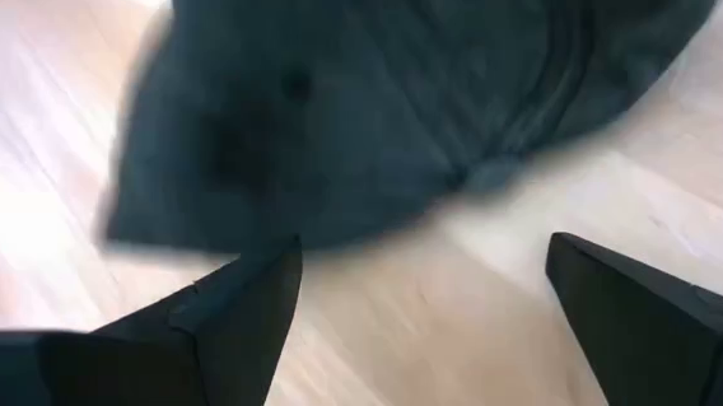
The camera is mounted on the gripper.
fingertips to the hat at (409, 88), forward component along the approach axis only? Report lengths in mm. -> 33 mm
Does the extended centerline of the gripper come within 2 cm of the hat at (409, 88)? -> No
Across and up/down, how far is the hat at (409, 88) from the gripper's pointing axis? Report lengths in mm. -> 3 mm left, 37 mm up
